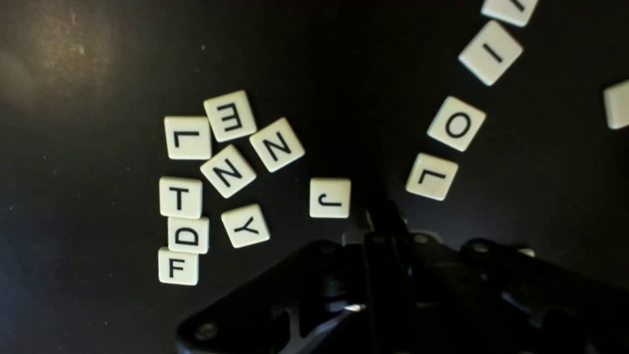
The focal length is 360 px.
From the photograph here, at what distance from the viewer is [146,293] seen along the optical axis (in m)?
0.186

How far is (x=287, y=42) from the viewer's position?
0.145m

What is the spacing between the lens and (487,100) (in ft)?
0.505

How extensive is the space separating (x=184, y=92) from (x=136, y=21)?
3.1 centimetres

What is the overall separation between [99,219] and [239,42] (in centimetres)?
10.7

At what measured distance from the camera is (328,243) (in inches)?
4.80

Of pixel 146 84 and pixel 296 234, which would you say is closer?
pixel 146 84

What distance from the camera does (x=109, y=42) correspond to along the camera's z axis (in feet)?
0.473

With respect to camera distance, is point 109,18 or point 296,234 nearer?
point 109,18

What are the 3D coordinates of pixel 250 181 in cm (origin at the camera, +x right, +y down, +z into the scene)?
(-3.0, 0.1, 16.5)

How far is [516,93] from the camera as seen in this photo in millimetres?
153

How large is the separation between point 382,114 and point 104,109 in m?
0.118

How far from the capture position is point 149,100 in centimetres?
15.2

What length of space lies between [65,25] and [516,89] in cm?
18.5

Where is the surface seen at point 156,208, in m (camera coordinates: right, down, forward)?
(-0.076, 0.014, 0.170)

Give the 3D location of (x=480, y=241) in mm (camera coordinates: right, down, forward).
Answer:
(56, 21, 123)

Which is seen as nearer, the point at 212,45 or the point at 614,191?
the point at 212,45

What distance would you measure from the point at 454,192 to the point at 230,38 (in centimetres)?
11.9

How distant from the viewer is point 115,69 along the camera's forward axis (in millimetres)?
148

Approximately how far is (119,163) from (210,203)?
43mm

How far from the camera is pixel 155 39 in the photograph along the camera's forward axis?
14.4cm
